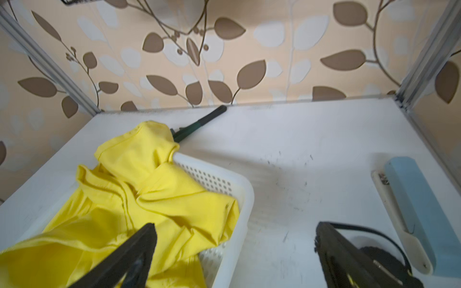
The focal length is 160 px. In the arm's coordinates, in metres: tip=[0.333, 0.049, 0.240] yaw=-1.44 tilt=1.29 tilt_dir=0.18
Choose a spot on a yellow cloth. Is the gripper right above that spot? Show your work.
Yellow cloth: at (136, 190)
Where the gripper would land: below the image
Error right in the image: about -0.216 m
Error up in the image: about 0.134 m
Image right, in the arm's axes = (cos(yaw), sin(yaw)) = (cos(-1.44), sin(-1.44)) = (0.130, -0.991)
Image up, in the arm's axes = (-sin(yaw), cos(yaw)) = (0.991, 0.130)
Move = error right * image right + error up * image up = -0.216 * (0.130, -0.991) + 0.134 * (0.991, 0.130) = (0.105, 0.231) m
New position = tip + move = (0.333, 0.049) + (0.105, 0.231) = (0.438, 0.280) m
Length of the move = sqrt(0.105^2 + 0.231^2) = 0.254 m
Lined up (within 0.02 m)? 0.254 >= 0.02, so no
